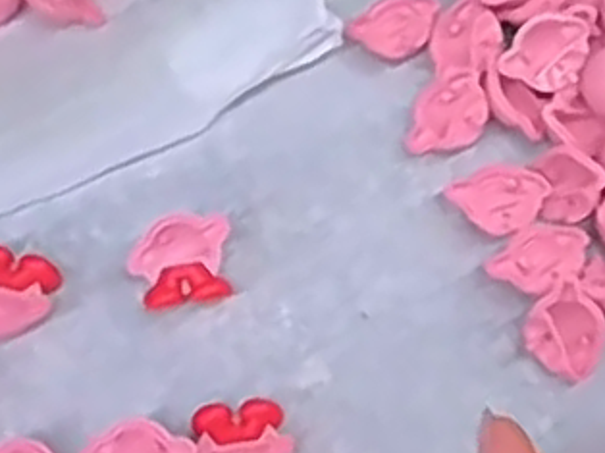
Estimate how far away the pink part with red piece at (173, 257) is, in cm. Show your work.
Opposite edges: (127, 264), (221, 263)
Real span ≈ 3.5 cm
Span in the image = sqrt((221 - 127)^2 + (264 - 263)^2) = 94 px
Focal length ≈ 1140 px
Depth = focal length * real span / span in the image = 1140 * 3.5 / 94 = 42.4 cm
